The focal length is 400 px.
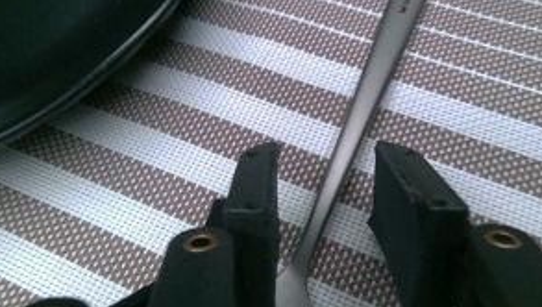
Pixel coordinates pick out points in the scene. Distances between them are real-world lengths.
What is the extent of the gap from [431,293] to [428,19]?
101 millimetres

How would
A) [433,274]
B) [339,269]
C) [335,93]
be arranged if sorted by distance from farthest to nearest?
[335,93] → [339,269] → [433,274]

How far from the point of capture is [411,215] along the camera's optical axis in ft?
0.24

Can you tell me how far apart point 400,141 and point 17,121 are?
105mm

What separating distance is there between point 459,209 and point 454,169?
0.176 ft

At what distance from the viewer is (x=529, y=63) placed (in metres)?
0.13

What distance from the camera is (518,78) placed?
0.408 ft

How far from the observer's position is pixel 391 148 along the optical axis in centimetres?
8.9

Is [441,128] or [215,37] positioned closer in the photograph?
[441,128]

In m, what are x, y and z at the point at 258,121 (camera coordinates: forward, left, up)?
(0.128, 0.004, 0.010)

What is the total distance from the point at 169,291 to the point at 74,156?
8.9cm

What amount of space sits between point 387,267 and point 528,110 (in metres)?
0.07

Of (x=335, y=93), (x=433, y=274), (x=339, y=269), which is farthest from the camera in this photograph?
(x=335, y=93)

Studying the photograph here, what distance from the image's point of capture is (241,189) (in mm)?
76

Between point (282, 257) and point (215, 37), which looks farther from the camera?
point (215, 37)

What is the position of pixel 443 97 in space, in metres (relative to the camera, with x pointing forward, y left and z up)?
(0.125, -0.055, 0.018)

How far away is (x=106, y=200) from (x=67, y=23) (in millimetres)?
65

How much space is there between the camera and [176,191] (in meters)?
0.12

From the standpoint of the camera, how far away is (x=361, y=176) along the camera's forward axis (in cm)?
11.7

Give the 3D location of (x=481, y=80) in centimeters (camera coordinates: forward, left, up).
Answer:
(12.6, -6.8, 2.4)

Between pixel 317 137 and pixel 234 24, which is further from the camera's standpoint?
pixel 234 24

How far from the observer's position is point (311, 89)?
0.13 meters

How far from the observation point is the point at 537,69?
12.5 cm
